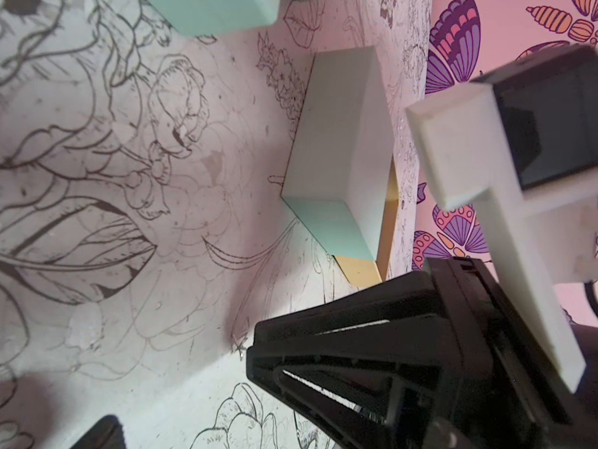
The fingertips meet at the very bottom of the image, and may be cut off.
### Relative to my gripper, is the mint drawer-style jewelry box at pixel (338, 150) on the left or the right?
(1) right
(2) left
(1)

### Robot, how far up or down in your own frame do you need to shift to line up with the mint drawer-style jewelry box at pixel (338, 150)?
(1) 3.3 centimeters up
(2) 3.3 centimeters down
(1)

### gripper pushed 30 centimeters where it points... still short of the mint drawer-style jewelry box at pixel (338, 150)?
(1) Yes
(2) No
(2)

